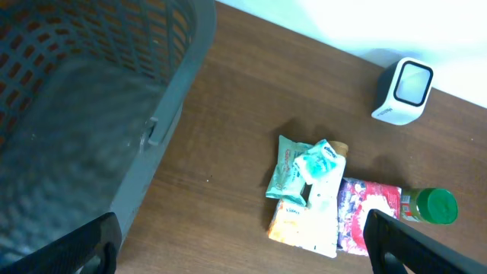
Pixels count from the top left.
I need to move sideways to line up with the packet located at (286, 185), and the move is 7.9 centimetres right.
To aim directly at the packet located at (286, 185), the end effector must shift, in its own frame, down.
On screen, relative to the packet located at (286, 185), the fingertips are lower.
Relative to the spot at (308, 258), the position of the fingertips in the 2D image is higher.
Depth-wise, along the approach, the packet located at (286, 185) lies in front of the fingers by 30.3 centimetres.
